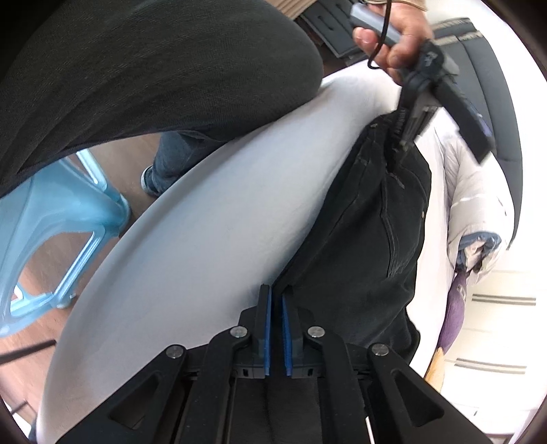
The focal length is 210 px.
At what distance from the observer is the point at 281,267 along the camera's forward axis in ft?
0.43

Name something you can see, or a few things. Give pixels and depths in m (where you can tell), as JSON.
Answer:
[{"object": "jeans", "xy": [369, 239], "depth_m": 0.144}, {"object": "sheet", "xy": [205, 222], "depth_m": 0.119}, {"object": "light blue plastic stool", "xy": [51, 219]}]

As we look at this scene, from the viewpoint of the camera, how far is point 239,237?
123mm

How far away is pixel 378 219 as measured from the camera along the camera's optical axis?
0.15m

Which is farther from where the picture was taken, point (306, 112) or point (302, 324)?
point (306, 112)

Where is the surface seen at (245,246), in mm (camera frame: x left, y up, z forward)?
(17, -6, 125)

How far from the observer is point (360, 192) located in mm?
146

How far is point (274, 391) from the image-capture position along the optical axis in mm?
95

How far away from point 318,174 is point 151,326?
0.501 feet

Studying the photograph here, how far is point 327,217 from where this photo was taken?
0.14m

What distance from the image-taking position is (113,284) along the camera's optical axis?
0.10m

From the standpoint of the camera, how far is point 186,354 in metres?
0.06

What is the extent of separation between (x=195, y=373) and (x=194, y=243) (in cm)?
7.5

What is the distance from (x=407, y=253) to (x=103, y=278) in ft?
0.79

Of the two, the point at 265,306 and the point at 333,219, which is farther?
the point at 333,219

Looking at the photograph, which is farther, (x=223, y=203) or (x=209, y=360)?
(x=223, y=203)

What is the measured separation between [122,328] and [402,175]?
26.8 centimetres

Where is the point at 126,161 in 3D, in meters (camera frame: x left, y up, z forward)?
(0.633, 0.321, 0.691)
